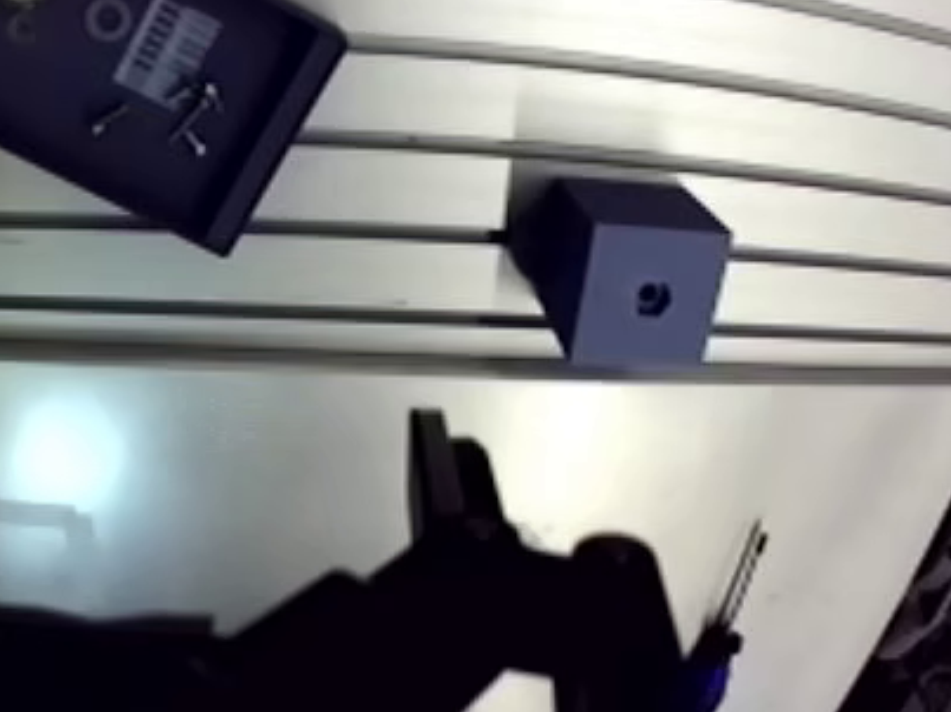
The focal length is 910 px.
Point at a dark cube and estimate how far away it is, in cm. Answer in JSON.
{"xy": [617, 241], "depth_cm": 41.2}
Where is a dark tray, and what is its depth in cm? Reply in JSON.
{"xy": [12, 57], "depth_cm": 42.1}
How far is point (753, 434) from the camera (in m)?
0.541
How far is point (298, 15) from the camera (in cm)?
39.6
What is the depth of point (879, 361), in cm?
53.4
